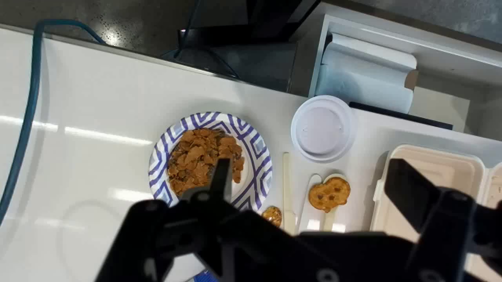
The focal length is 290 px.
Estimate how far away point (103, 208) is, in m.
0.376
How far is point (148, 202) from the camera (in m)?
0.107
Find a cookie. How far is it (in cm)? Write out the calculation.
Position in the image: (328, 194)
Opposite edges: (311, 203), (349, 184)
Size in pixels = sqrt((349 - 311)^2 + (203 - 184)^2) = 42 px
True size ≈ 6.0 cm
Depth = focal length * true size / size in pixels = 290 * 6.0 / 42 = 41.4 cm
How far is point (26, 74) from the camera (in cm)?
34.9
